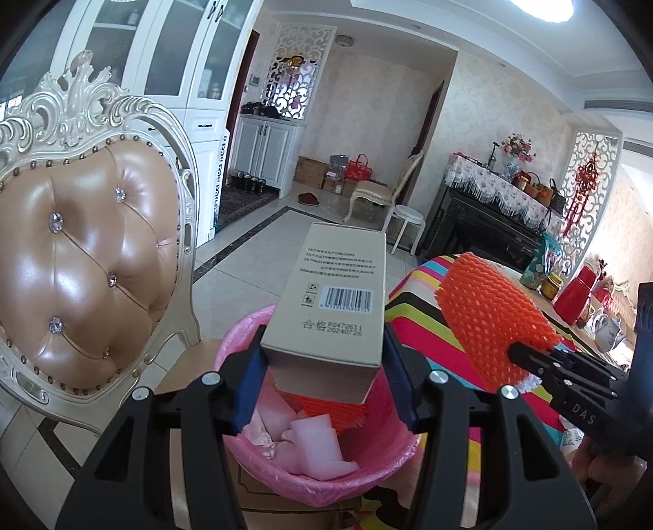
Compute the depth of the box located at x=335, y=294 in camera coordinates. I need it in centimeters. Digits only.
11.9
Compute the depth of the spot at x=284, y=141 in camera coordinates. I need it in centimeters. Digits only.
270.0
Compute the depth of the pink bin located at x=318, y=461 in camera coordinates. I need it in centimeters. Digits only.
25.4
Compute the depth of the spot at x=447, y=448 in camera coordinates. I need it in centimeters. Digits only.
4.5
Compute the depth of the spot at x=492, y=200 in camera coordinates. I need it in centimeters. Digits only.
207.4
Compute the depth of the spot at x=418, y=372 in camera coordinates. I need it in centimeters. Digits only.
7.8
